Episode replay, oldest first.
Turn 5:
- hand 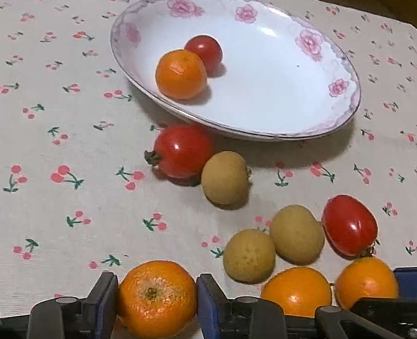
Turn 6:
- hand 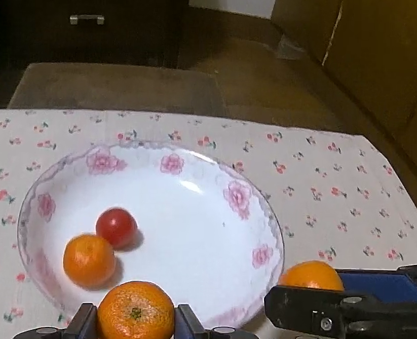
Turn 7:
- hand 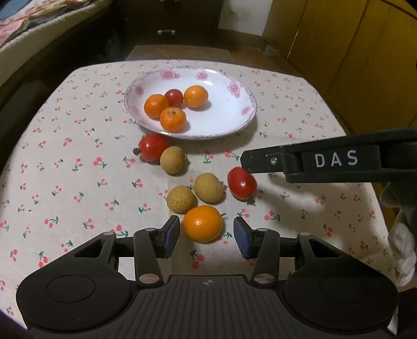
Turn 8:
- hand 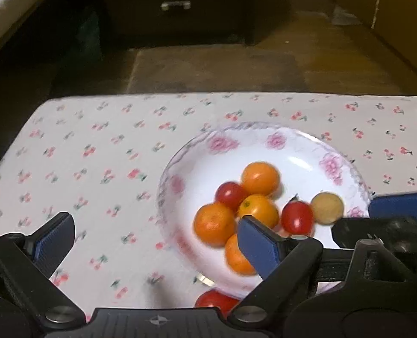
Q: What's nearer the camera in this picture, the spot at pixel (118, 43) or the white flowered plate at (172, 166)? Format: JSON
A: {"estimate": "white flowered plate at (172, 166)"}
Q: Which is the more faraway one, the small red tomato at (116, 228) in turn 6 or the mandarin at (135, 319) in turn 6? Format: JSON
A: {"estimate": "small red tomato"}
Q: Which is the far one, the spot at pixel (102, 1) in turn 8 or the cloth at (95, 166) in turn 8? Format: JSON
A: {"estimate": "spot at pixel (102, 1) in turn 8"}
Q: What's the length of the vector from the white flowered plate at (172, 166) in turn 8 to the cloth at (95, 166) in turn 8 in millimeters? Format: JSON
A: {"estimate_mm": 95}
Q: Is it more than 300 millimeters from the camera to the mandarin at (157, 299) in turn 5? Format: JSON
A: {"estimate": false}
